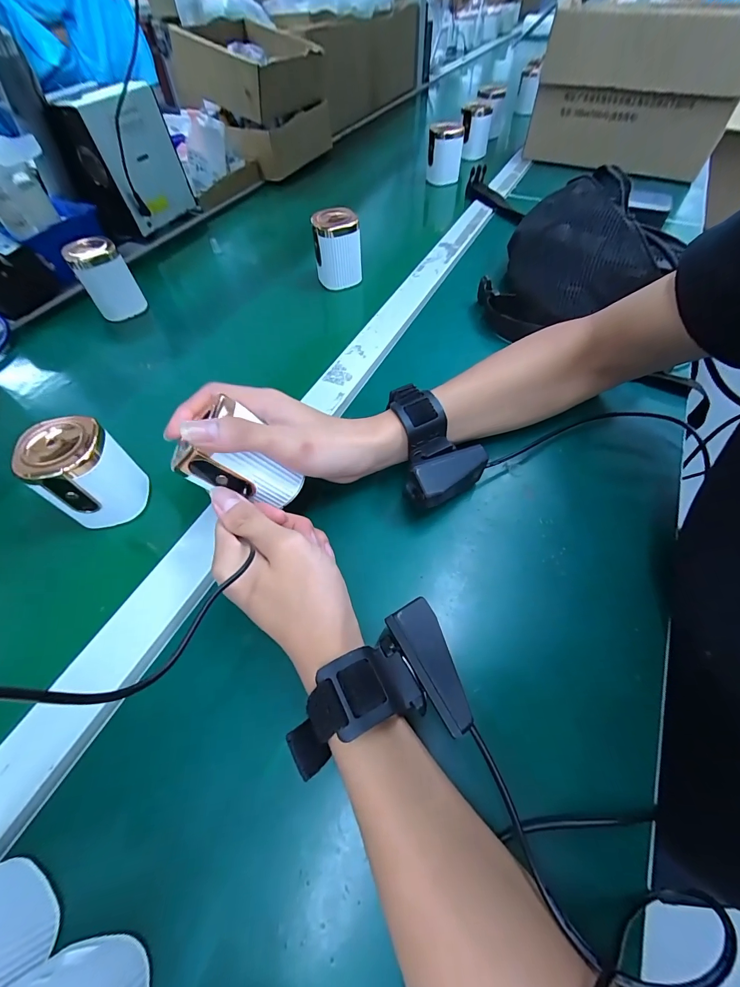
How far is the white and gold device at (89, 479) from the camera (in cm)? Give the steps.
Endpoints: (33, 425), (130, 522)
Actual size ≈ 10.4 cm
Size in pixels = √((130 - 33)² + (522 - 425)²) = 137 px
Focal length ≈ 370 px
Distance = focal length × actual size / size in pixels = 370 × 10.4 / 137 = 28.1 cm
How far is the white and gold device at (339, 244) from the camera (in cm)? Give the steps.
Endpoints: (332, 207), (343, 290)
Actual size ≈ 10.8 cm
Size in pixels = √((343 - 332)² + (290 - 207)²) = 84 px
Distance = focal length × actual size / size in pixels = 370 × 10.8 / 84 = 47.6 cm
